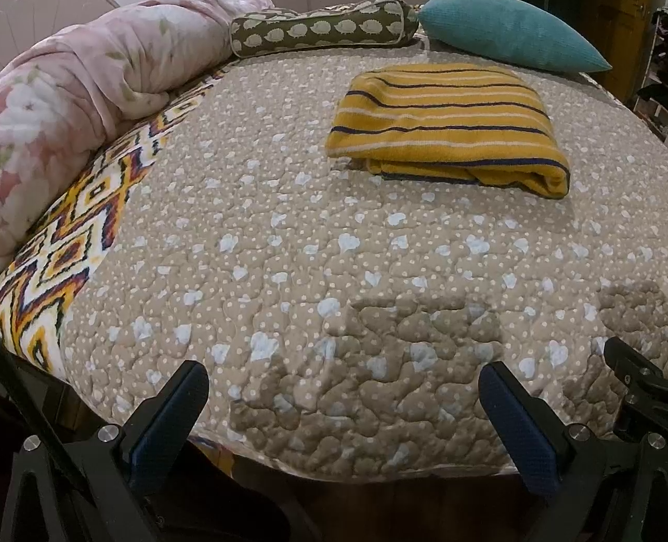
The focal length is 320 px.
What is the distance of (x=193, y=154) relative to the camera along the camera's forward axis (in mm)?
346

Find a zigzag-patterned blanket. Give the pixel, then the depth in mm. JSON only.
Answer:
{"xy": [82, 233], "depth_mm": 299}

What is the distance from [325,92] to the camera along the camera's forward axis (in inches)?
16.67

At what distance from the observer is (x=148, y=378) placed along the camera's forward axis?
182 mm

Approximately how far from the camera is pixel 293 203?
271 mm

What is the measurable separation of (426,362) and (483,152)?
17.2 cm

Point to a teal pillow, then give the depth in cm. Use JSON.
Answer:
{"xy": [509, 28], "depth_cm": 41.9}

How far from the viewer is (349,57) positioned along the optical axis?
20.86 inches

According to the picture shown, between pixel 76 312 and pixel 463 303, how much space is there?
30.4cm

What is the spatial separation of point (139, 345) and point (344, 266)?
0.157 m

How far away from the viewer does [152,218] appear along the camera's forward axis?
283 mm

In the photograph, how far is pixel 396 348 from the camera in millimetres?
180

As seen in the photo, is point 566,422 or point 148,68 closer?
point 566,422

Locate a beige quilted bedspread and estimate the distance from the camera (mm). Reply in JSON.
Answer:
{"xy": [295, 245], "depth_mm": 238}

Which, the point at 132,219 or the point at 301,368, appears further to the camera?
the point at 132,219

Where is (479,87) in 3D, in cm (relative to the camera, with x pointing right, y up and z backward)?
(15.1, 19.4, -27.2)

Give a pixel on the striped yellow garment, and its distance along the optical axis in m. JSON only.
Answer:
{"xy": [445, 125], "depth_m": 0.248}

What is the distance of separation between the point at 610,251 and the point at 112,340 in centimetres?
41.2

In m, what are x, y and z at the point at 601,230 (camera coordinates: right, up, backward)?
(0.243, 0.038, -0.216)

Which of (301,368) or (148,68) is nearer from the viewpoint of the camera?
(301,368)

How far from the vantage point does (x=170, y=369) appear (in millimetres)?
184
